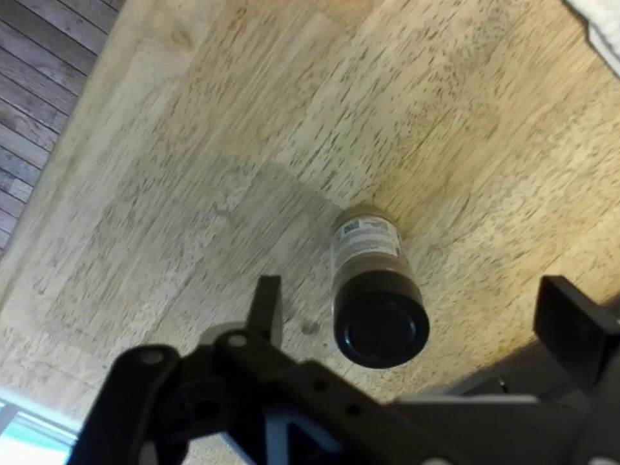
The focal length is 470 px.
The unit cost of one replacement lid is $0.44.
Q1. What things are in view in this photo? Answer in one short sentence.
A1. A small jar with a black lid, a wooden table, black gripper parts, a bit of white cloth and some grey planks are in view.

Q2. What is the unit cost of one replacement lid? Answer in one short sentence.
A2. One replacement lid costs $0.44.

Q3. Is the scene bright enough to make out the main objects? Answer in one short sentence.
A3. Yes, the scene is lit well enough to see the main objects clearly.

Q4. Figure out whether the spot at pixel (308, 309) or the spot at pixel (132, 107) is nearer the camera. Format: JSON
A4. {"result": "spot at pixel (132, 107)"}

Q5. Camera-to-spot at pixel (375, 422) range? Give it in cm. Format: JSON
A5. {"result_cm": 8.0}

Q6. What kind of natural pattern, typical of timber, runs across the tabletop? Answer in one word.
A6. Grain

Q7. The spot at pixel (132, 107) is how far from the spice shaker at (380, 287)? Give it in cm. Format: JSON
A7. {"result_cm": 18.1}

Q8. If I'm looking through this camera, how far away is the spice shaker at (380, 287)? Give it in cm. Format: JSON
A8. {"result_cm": 21.1}

